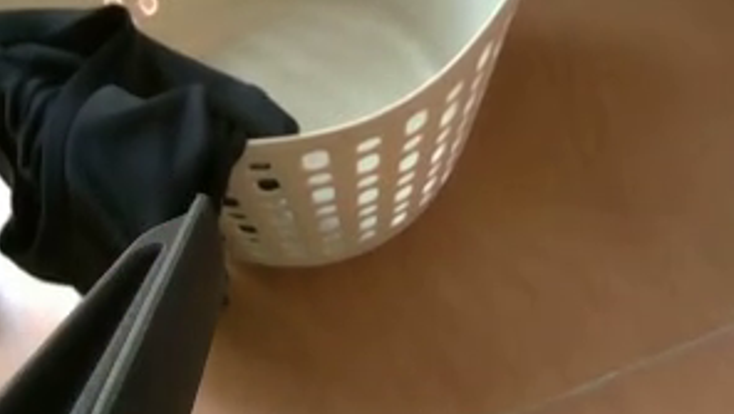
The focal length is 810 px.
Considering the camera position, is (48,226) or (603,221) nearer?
(48,226)

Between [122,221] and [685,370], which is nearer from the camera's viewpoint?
[122,221]

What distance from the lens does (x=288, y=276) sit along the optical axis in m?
0.79

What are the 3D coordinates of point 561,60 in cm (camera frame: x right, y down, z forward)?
(21.4, -16.0, 88.7)

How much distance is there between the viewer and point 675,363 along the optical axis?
74.5 cm

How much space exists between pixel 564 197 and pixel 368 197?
0.29 m

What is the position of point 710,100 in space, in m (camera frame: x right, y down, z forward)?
(0.377, -0.117, 0.865)

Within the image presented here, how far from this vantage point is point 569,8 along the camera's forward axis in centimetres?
91.5

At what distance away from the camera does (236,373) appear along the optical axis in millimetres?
756

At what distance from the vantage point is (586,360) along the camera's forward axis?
74.9 cm

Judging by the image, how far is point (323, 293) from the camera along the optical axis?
785 mm

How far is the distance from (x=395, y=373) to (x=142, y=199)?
0.37 m

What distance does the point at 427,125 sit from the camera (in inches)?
21.09

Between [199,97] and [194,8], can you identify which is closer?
[199,97]

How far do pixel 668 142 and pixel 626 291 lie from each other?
17.9 centimetres

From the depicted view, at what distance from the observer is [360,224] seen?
2.156ft

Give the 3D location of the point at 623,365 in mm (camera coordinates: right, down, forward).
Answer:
(246, 152, 746)

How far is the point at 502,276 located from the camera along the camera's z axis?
787mm

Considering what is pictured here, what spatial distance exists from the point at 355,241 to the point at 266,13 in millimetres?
302

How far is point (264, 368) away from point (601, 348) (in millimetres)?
321

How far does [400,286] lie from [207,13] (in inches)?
13.60
